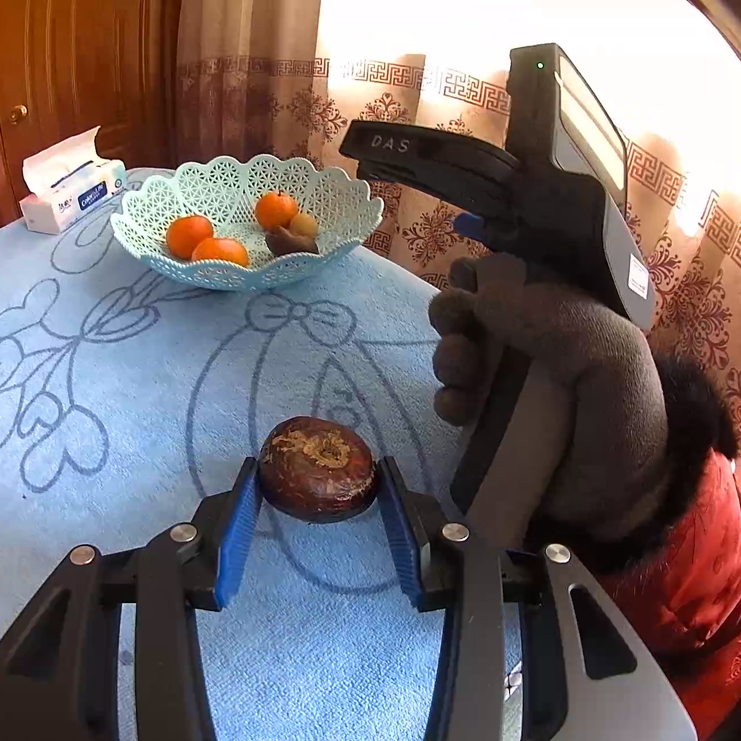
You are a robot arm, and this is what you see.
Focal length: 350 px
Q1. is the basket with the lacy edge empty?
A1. no, there's fruit in it

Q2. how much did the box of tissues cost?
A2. i can't tell the price of the tissues from a photo.

Q3. depth of the blue desk near [94, 354]
Report lengths in mm.
A3. 198 mm

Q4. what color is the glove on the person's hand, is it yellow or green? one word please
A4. gray

Q5. How wide should I open the fingers to get around the dark brown fruit near [316, 467]? Report lengths in mm.
A5. 39 mm

